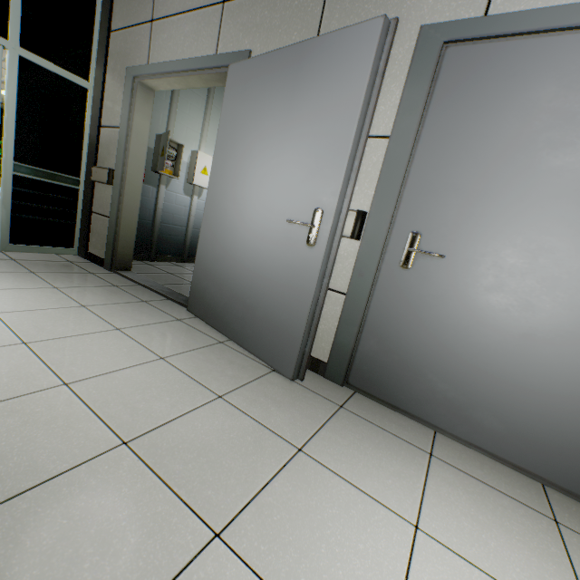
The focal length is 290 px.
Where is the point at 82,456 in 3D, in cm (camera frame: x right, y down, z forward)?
(-72, 58, 101)

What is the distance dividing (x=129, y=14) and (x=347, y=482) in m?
4.57

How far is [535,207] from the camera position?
1410 millimetres

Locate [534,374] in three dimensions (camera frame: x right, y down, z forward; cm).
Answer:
(121, 42, 144)

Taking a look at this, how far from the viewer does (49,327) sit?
1817 millimetres

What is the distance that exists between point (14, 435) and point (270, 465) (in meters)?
0.93

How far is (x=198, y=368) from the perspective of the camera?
5.78 ft

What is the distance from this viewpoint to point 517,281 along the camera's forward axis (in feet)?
4.78

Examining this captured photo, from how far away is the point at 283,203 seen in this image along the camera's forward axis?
1868 mm

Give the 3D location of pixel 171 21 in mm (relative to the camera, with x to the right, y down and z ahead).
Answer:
(-1111, -2525, 2725)

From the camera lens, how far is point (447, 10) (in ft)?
5.19

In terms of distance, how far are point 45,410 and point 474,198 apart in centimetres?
222

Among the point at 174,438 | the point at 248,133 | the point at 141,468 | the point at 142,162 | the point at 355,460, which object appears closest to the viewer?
the point at 141,468

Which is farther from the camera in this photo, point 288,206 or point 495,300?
point 288,206

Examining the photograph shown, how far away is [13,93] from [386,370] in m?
4.32

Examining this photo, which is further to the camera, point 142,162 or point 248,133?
point 142,162

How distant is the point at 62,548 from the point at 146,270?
3522 mm

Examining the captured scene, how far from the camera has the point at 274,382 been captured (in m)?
1.80

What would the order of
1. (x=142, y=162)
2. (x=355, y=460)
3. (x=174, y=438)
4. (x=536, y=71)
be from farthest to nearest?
(x=142, y=162)
(x=536, y=71)
(x=355, y=460)
(x=174, y=438)

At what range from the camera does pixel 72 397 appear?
1277 millimetres

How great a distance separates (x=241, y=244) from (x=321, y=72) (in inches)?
45.8

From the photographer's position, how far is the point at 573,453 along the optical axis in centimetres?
138

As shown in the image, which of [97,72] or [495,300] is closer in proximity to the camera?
[495,300]
